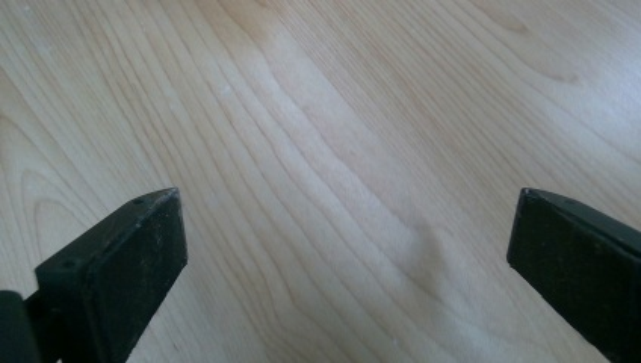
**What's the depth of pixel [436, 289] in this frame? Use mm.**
126 mm.

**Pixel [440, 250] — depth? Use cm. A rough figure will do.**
13 cm.

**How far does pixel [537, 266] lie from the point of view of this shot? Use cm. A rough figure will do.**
8 cm.

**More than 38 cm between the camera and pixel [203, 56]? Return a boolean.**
False

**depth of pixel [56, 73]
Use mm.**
153 mm.

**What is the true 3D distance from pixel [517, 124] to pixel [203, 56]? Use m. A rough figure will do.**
0.15 m.

